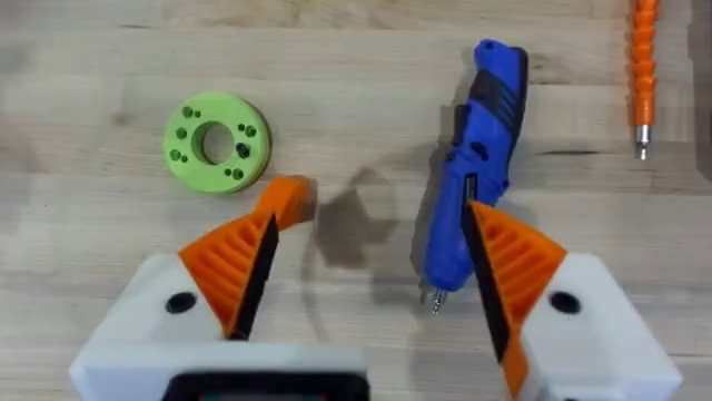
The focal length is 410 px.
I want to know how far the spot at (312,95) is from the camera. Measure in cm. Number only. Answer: 36.5
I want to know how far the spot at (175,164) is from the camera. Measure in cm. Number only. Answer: 35.3
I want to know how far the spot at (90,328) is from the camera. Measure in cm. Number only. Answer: 38.1
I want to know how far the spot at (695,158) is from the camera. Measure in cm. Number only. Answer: 35.1
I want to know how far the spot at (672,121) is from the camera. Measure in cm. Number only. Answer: 35.1
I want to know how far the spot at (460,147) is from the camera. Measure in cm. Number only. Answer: 32.7
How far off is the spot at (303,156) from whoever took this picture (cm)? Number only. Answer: 36.7
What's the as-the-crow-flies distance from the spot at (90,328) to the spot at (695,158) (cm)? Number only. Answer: 56.7
